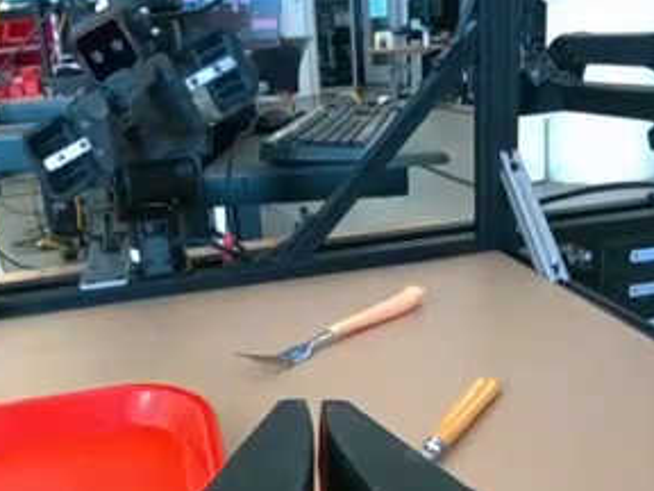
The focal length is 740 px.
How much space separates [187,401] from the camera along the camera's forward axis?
1.631 feet

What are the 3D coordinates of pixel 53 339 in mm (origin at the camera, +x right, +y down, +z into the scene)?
(-278, 95, 718)

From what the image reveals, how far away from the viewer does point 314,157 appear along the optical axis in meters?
1.139

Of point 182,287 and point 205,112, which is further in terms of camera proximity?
point 182,287

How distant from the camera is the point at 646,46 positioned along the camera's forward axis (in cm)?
77.2

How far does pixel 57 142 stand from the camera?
0.593m

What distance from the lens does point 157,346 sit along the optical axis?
2.229ft

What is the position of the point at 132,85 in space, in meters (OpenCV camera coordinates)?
(-0.151, -0.123, 0.566)

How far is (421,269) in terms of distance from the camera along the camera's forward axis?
85.4 centimetres

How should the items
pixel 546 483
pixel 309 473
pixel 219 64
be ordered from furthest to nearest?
pixel 219 64
pixel 546 483
pixel 309 473

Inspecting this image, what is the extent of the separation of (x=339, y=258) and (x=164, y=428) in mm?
399

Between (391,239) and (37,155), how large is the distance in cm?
45.9

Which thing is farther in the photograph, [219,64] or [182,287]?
[182,287]

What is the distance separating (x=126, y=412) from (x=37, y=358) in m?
0.211

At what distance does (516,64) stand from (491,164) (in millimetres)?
110

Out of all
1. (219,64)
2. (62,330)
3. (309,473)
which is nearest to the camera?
(309,473)

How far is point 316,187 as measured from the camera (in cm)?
113.9

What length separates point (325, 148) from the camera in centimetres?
114.8

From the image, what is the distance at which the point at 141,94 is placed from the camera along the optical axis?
55.7cm

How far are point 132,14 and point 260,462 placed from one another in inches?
22.20

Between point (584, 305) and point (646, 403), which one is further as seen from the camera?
point (584, 305)

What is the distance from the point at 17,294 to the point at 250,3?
2.903 ft

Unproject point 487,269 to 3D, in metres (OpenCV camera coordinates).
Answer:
(0.174, 0.028, 0.839)
